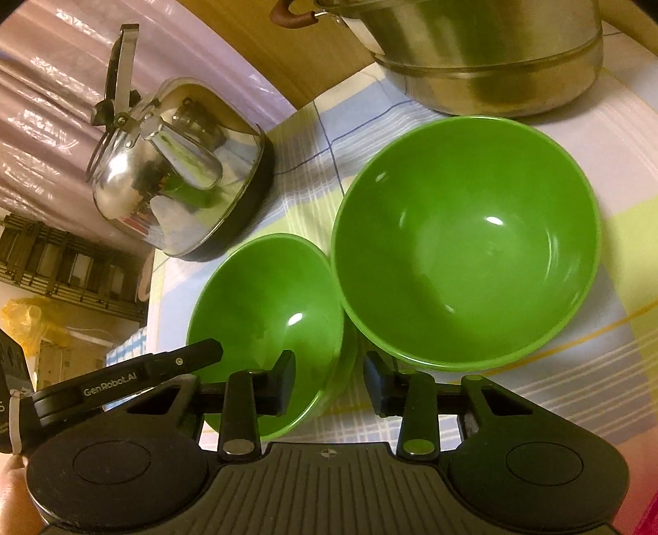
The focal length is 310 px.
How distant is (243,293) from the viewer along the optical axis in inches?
10.00

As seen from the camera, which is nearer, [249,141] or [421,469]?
[421,469]

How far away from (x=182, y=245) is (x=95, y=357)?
4.724 feet

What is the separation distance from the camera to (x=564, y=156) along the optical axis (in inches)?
4.49

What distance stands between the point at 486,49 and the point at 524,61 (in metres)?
0.030

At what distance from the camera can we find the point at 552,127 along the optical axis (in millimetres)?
191

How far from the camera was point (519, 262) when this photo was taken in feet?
0.572

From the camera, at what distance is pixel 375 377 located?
10.3cm

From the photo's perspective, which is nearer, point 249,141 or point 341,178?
point 341,178

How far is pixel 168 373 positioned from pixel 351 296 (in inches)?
5.01

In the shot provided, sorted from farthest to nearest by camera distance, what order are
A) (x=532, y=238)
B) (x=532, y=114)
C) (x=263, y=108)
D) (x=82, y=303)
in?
1. (x=82, y=303)
2. (x=263, y=108)
3. (x=532, y=114)
4. (x=532, y=238)

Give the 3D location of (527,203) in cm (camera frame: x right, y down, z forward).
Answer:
(12.4, -5.2, 16.0)

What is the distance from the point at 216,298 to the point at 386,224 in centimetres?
15.3

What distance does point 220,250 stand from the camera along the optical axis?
1.242ft

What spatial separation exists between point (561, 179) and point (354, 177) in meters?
0.213

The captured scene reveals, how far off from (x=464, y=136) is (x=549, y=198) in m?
0.065

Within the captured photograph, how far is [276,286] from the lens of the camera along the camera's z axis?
24.2 cm

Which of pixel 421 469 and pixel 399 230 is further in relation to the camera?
pixel 399 230

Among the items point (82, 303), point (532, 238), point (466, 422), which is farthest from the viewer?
point (82, 303)

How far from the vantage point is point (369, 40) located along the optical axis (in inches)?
7.82

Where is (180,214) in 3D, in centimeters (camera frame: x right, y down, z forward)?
(-17.3, -8.1, 31.8)

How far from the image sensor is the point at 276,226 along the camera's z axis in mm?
344

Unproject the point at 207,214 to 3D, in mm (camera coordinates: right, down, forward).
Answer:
(-142, -82, 329)
